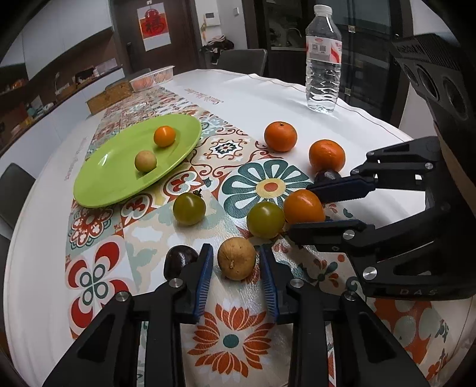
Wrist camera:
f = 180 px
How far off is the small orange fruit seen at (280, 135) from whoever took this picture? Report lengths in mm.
In this image, the depth of the small orange fruit seen at (280, 135) is roughly 191 millimeters.
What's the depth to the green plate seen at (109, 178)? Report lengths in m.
Seen from the camera, the green plate seen at (109, 178) lies at a depth of 0.213 meters.
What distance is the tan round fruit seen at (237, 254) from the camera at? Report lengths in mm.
Relative to the camera, the tan round fruit seen at (237, 254) sits at a depth of 107 millimeters.
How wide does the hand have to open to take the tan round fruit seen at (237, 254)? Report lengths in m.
In reality, the tan round fruit seen at (237, 254) is 0.025 meters wide.
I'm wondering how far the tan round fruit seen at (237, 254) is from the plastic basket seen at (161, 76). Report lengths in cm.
Going straight from the plastic basket seen at (161, 76) to the tan round fruit seen at (237, 254) covers 98.0 centimeters.
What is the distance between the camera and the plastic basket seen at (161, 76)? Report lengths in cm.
In camera coordinates, the plastic basket seen at (161, 76) has a depth of 71.0 centimeters.
